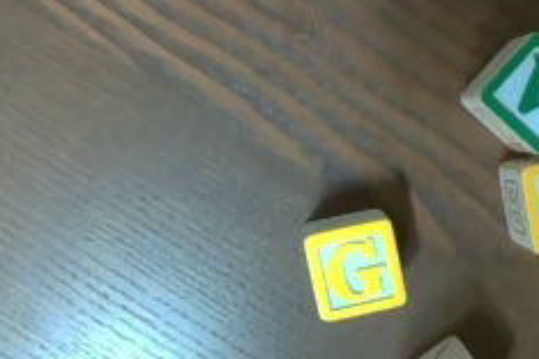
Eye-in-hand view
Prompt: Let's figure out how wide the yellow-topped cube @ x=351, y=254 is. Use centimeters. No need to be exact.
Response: 3 cm

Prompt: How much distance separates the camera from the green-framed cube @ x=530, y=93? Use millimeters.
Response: 249 mm

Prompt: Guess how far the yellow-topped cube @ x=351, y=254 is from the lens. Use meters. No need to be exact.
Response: 0.25 m

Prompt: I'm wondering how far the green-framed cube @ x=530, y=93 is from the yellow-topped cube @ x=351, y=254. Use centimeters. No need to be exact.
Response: 8 cm

